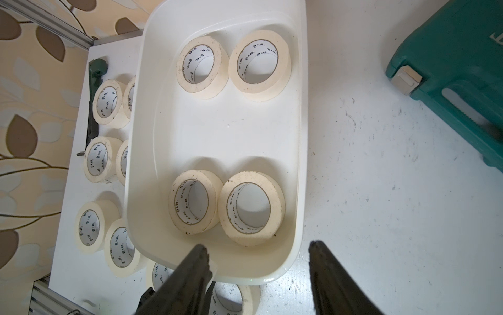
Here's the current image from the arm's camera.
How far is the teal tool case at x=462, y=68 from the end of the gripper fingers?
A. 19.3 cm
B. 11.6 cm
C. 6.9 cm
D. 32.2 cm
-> D
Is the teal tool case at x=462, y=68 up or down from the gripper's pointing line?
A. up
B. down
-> A
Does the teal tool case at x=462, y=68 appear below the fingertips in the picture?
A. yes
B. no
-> B
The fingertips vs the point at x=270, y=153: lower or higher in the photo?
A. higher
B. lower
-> B
